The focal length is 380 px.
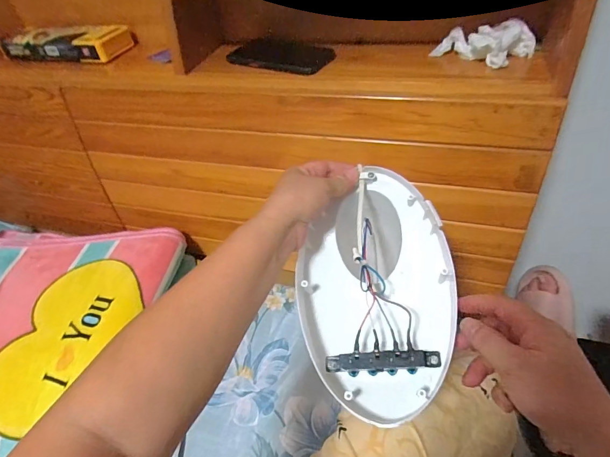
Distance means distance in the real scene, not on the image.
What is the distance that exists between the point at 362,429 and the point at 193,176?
0.475 meters

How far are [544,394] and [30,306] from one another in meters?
0.717

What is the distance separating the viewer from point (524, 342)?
0.279 metres

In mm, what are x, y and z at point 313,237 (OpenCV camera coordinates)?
(9, 10, 405)

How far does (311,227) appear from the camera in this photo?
406 mm

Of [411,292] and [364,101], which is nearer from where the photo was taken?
[411,292]

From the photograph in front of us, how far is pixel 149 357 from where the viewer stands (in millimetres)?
254

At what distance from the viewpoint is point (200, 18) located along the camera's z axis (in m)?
0.601

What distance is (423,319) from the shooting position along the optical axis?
0.367m

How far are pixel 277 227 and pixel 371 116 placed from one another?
25.9 cm

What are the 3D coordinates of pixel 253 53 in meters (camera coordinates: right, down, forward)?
(-0.081, -0.277, 0.608)

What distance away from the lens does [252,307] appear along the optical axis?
1.037 ft

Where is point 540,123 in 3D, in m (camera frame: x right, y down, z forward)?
(0.272, -0.121, 0.444)

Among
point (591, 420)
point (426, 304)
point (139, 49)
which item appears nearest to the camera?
point (591, 420)

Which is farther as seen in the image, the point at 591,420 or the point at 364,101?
the point at 364,101

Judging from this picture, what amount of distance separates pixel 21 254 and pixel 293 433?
595 mm

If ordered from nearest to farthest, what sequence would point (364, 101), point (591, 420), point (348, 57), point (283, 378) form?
point (591, 420)
point (364, 101)
point (348, 57)
point (283, 378)

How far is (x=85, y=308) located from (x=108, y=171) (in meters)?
0.267

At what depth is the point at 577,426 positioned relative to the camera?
23.7 centimetres

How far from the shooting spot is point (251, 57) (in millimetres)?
601

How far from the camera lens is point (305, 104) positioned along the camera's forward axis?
50.9cm

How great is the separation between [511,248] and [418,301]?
254mm

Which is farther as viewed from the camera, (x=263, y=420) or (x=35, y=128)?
(x=35, y=128)
